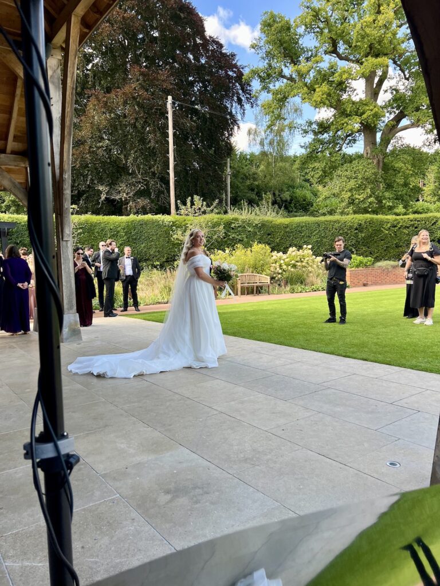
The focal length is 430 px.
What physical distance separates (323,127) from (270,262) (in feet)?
42.1

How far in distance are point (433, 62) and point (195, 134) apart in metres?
27.0

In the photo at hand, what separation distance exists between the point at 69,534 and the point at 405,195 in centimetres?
2888

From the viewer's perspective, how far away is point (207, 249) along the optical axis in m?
19.4

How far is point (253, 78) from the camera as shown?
2664 cm

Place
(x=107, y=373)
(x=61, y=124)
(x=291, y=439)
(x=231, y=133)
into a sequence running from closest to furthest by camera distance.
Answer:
(x=291, y=439) → (x=107, y=373) → (x=61, y=124) → (x=231, y=133)

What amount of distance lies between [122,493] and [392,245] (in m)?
24.0

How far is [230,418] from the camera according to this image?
4.06 meters

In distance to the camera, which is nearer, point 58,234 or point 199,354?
point 199,354

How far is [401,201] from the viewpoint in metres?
27.1

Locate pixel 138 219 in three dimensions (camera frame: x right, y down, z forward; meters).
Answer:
(-3.44, -3.10, 18.11)

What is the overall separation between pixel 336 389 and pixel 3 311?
7.40 m

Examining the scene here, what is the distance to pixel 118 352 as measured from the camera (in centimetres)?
720

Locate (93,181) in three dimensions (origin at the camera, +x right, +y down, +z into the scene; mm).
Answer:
(-7555, -6664, 25688)

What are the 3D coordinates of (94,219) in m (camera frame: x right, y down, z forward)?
(-5.09, -2.98, 17.39)

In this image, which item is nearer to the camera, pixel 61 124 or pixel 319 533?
pixel 319 533

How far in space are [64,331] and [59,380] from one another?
7461mm

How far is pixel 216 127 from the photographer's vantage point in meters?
28.0

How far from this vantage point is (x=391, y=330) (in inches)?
335

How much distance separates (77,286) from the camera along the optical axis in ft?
33.3

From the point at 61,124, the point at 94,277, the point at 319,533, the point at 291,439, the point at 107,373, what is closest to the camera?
the point at 319,533

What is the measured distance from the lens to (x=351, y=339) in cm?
771

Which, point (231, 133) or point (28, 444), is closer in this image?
point (28, 444)
